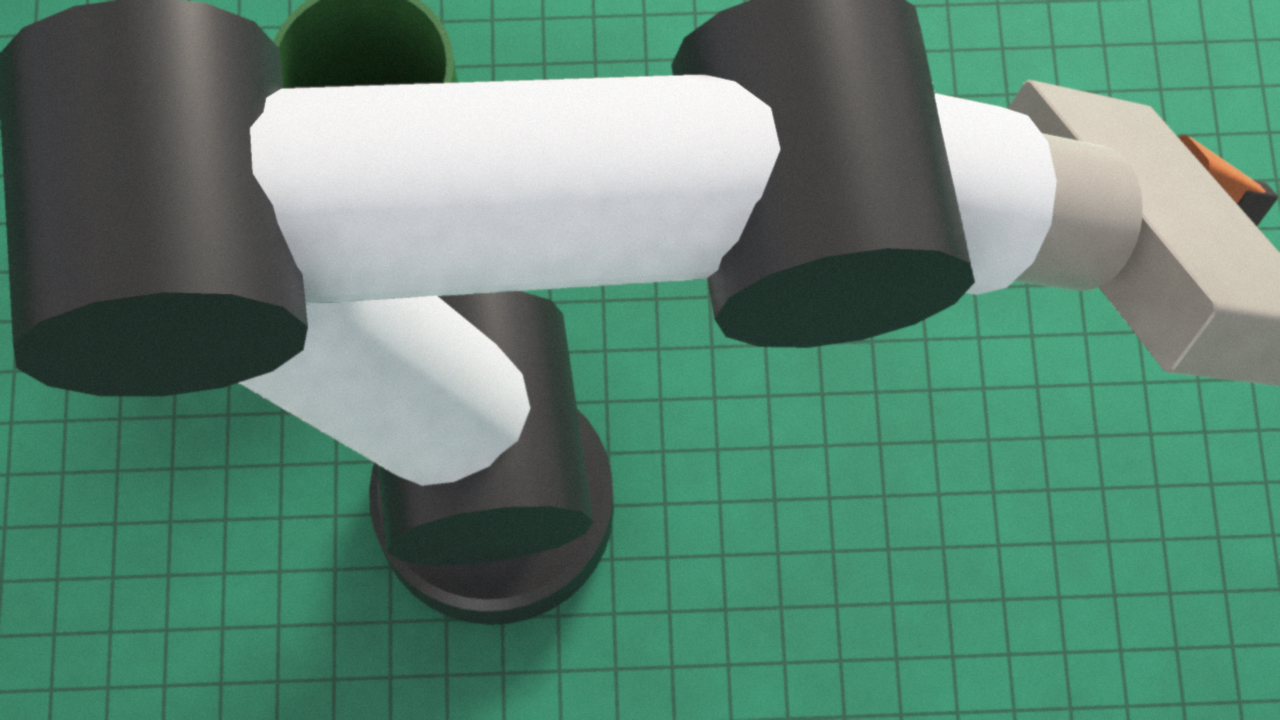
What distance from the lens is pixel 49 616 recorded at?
932mm

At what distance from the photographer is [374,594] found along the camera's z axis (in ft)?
3.068

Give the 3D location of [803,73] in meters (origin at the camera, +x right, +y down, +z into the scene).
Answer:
(0.048, -0.084, 0.630)

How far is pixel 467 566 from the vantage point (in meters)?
0.903

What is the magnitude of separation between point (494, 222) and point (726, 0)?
1.496 ft

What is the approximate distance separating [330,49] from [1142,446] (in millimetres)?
399

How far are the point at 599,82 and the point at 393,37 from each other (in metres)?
0.335

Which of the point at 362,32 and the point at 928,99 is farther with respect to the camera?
the point at 362,32

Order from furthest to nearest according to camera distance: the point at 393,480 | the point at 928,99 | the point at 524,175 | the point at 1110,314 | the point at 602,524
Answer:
1. the point at 1110,314
2. the point at 602,524
3. the point at 393,480
4. the point at 928,99
5. the point at 524,175

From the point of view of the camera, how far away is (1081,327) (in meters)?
0.976

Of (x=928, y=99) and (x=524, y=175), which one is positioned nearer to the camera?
(x=524, y=175)

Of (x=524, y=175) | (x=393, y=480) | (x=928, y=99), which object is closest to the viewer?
(x=524, y=175)

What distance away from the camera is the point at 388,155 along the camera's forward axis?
59.2 cm

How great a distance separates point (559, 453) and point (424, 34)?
0.722ft

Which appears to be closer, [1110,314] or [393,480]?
[393,480]

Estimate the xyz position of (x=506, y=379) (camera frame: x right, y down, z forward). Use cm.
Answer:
(-4.9, 0.7, 78.6)

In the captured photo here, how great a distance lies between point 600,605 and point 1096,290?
0.879 ft

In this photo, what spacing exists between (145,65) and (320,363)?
0.124 metres

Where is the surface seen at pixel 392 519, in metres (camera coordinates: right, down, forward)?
(-0.092, 0.060, 0.806)

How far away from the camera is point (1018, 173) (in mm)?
667

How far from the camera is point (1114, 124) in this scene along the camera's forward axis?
76.1 cm

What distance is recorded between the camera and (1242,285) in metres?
0.700

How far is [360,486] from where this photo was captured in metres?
0.951
